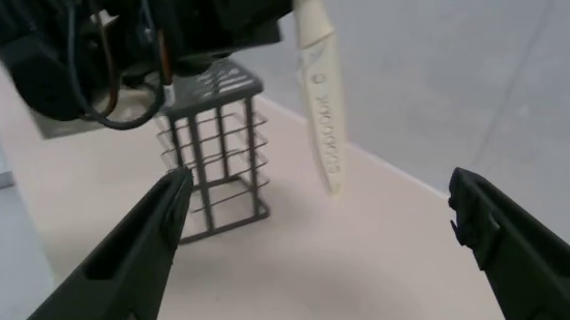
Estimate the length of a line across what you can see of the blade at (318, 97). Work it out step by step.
Real size ≈ 2.4 cm
Edge pixels: (305, 99), (342, 95)
Apparent size = √((342 - 305)² + (99 - 95)²) = 37 px
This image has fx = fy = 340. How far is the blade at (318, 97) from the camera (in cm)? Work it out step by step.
Distance = focal length × real size / apparent size = 340 × 2.4 / 37 = 22.1 cm
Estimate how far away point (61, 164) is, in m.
0.623
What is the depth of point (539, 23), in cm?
45.8
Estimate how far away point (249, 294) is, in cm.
42.7
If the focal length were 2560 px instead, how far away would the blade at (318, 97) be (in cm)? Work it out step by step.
Distance = focal length × real size / apparent size = 2560 × 2.4 / 37 = 166.1 cm
